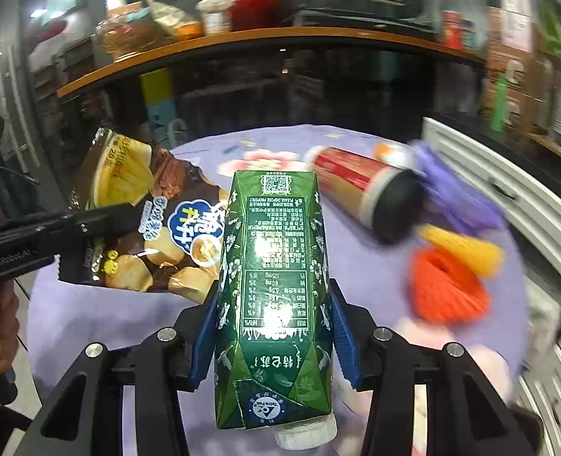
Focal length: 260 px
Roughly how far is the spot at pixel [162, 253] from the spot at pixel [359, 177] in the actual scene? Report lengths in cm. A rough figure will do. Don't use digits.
twenty-two centimetres
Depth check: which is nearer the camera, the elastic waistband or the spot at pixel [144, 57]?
no elastic waistband in view
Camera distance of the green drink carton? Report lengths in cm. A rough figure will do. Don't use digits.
ten centimetres
